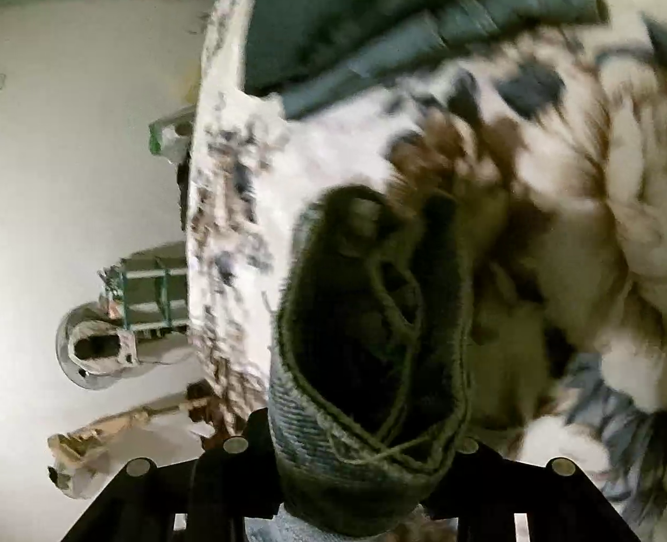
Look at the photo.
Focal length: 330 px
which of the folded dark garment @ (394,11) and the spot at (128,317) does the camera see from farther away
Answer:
It's the spot at (128,317).
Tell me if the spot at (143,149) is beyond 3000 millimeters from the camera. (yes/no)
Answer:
No.
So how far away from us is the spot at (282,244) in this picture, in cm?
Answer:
I'd estimate 43.1 centimeters.
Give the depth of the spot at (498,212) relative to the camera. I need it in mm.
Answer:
202 millimeters, roughly.
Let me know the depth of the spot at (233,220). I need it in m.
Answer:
The spot at (233,220) sits about 0.596 meters away.
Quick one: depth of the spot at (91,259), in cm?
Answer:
Somewhere near 144.5 centimeters.
